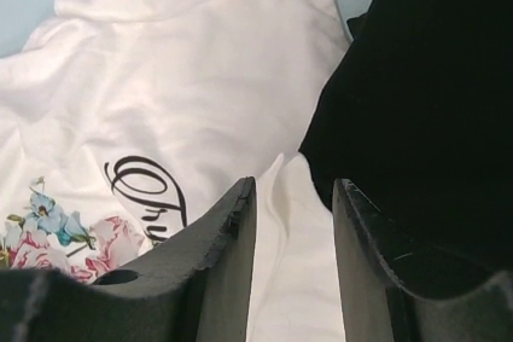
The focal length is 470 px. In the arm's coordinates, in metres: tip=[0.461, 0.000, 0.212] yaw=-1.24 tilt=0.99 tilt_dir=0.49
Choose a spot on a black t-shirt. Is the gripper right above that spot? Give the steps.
Black t-shirt: at (509, 81)
Where the gripper would land: (363, 178)
Error right in the image ≈ 0.077 m
Error up in the image ≈ 0.041 m
Image right, in the arm's axes = (cos(yaw), sin(yaw)) = (cos(-1.24), sin(-1.24)) = (0.325, -0.946)
Image up, in the arm's axes = (-sin(yaw), cos(yaw)) = (0.946, 0.325)
Move = error right × image right + error up × image up = 0.077 × (0.325, -0.946) + 0.041 × (0.946, 0.325) = (0.064, -0.060) m
Target = tip + move = (0.461, 0.000) + (0.064, -0.060) = (0.525, -0.060) m
Distance to move = √(0.064² + (-0.060)²) = 0.088 m
Lined up (within 0.02 m)? 0.088 ≥ 0.02, so no
